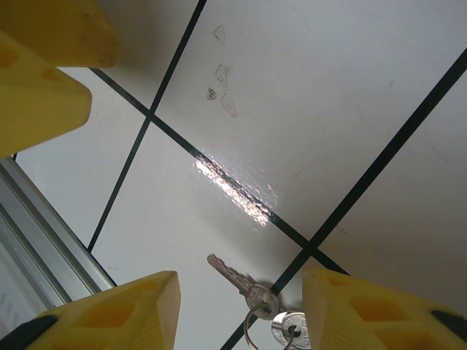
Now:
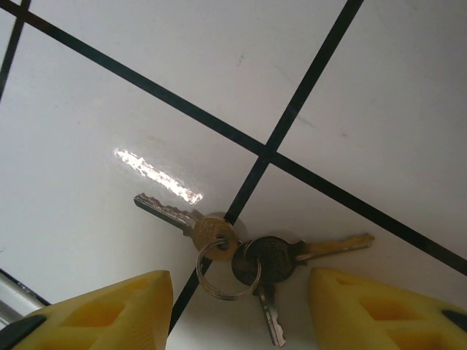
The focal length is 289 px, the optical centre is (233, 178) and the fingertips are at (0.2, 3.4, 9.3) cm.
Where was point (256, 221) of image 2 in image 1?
[294, 298]
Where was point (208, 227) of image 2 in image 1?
[257, 293]
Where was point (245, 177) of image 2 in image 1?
[291, 261]
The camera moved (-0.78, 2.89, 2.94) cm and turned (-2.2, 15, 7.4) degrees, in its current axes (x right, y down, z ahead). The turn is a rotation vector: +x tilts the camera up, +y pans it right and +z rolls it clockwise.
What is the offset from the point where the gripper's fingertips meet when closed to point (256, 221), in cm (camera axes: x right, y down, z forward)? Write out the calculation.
Match in image 1: (294, 298)
Lens distortion: small
Without the rotation = (294, 298) rotated by (2.2, -15, -7.4) degrees = (231, 279)
Disparity in y = 279 - 221 = 58 px
Pixels from centre = 279 - 178 = 101 px
Depth = (focal length * move down - pixels from centre * move ahead) / disparity = (289 * 2.89 - 101 * 2.94) / 58 = (835.21 - 296.94) / 58 = 538.27 / 58 = 9.3 cm
Right of the camera = (x - centre x) * depth / focal length = (256 - 233) * 9.3 / 289 = 0.7 cm
Down from the camera = (y - centre y) * depth / focal length = (221 - 178) * 9.3 / 289 = 1.4 cm
Offset = (right, down, depth) - fingertips = (0.7, 1.4, 9.3) - (0.2, 3.4, 9.3) = (0.5, -2.0, 0.0) cm
Would the fingertips close on that exact spot? no
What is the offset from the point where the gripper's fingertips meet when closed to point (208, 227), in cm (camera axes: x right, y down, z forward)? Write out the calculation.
Match in image 1: (257, 293)
Lens distortion: small
Without the rotation = (257, 293) rotated by (2.2, -15, -7.4) degrees = (195, 282)
Disparity in y = 282 - 227 = 55 px
Pixels from centre = 282 - 178 = 104 px
Depth = (focal length * move down - pixels from centre * move ahead) / disparity = (289 * 2.89 - 104 * 2.94) / 55 = (835.21 - 305.76) / 55 = 529.45 / 55 = 9.6 cm
Right of the camera = (x - centre x) * depth / focal length = (208 - 233) * 9.6 / 289 = -0.8 cm
Down from the camera = (y - centre y) * depth / focal length = (227 - 178) * 9.6 / 289 = 1.6 cm
Offset = (right, down, depth) - fingertips = (-0.8, 1.6, 9.6) - (0.2, 3.4, 9.3) = (-1.0, -1.8, 0.3) cm
Would the fingertips close on that exact spot? maybe
